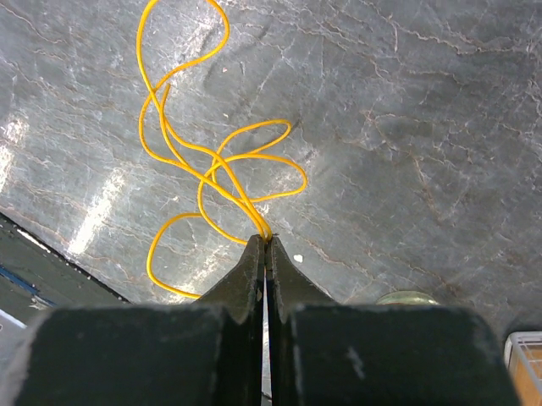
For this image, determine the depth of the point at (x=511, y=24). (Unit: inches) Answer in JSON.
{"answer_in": 6.1}
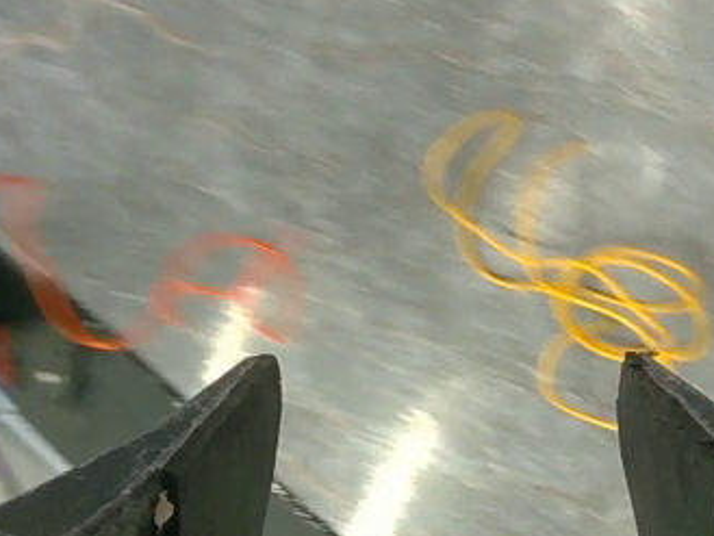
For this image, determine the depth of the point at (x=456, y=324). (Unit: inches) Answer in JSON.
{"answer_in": 14.0}
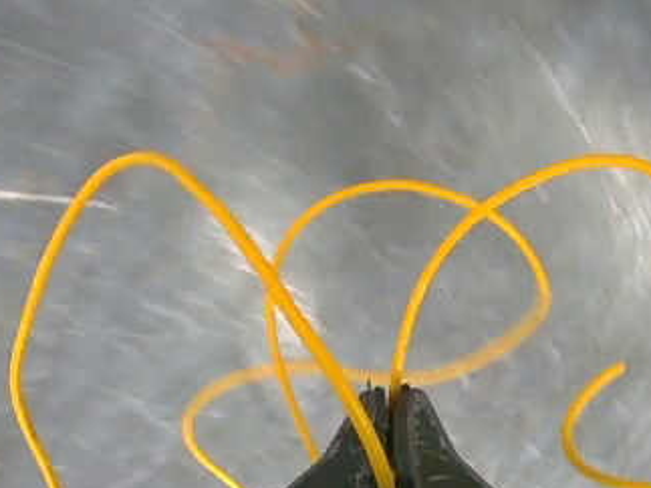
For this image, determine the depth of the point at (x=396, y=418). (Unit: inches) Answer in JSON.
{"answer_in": 5.0}
